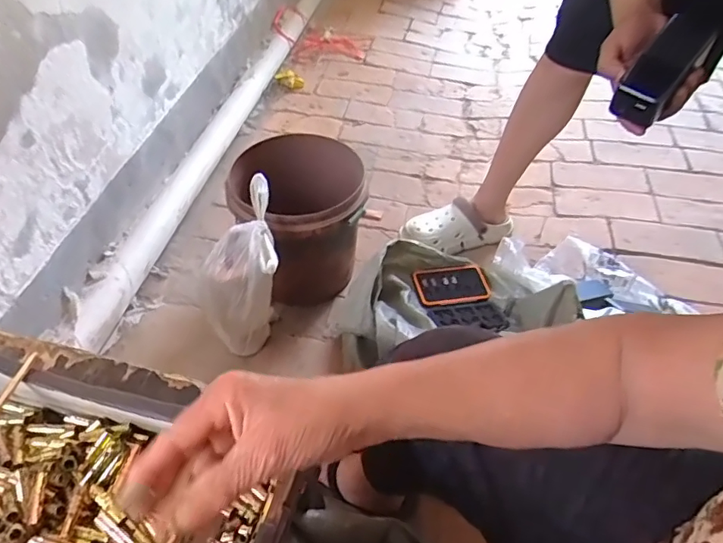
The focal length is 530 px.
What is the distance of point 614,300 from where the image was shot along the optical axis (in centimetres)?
97.3

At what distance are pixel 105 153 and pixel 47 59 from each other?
21.8 centimetres

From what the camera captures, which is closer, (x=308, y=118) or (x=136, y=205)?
(x=136, y=205)

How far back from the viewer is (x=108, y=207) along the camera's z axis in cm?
107.9

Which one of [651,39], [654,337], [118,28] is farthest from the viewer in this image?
[118,28]

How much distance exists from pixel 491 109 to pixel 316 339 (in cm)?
105.6

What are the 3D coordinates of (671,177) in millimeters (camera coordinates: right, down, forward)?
(792, -240, 1358)

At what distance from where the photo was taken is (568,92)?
0.97 metres

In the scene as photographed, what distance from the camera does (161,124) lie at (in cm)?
120.5

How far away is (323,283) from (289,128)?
68.0 centimetres

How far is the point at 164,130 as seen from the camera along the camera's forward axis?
121.1cm

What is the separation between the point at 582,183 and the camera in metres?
1.36

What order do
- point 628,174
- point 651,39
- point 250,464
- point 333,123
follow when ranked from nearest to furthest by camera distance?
point 250,464
point 651,39
point 628,174
point 333,123

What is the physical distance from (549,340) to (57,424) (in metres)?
0.41

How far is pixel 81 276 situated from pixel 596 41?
101.6 cm

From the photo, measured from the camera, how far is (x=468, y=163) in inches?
58.37

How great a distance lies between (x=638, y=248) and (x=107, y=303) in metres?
1.11

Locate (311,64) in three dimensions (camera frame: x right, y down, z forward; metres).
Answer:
(-0.171, -0.705, 1.803)

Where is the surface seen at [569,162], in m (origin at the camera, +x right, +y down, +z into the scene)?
(0.566, -0.296, 1.444)

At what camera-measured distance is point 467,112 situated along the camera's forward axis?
67.26 inches

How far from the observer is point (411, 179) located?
1429 mm

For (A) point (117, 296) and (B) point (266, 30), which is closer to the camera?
(A) point (117, 296)

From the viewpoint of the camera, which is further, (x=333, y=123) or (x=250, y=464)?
(x=333, y=123)
